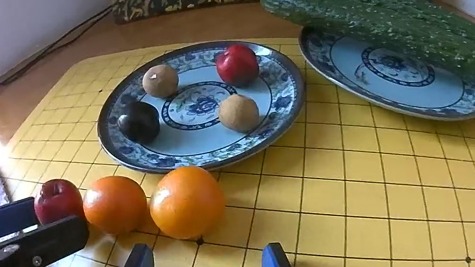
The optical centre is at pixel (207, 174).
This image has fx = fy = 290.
Provide the 3D position vector of the brown ball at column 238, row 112 in the camera's frame, axes x forward, y left, z up, in millimeters. (162, -17, 35)
How many millimeters is the apple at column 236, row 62 from the camera along each axis? The axes are x forward, y left, z up; give signed x, y, z. (190, -19, 77)
